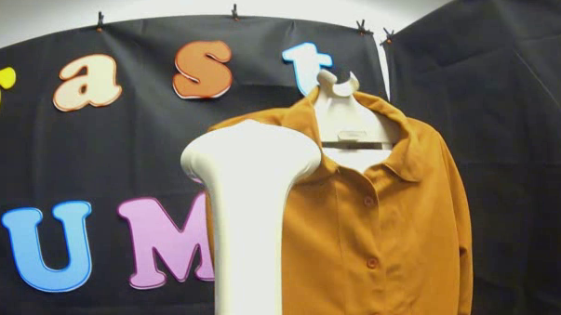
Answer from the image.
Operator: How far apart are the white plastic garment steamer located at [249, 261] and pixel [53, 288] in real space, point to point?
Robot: 925 millimetres
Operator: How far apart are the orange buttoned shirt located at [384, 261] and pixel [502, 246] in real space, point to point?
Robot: 558 millimetres
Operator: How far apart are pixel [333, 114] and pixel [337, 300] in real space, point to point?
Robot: 317 millimetres
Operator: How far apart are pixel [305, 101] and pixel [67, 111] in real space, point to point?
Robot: 773 millimetres
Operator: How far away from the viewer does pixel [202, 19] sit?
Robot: 1045 millimetres
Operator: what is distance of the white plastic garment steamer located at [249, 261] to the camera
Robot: 123 millimetres
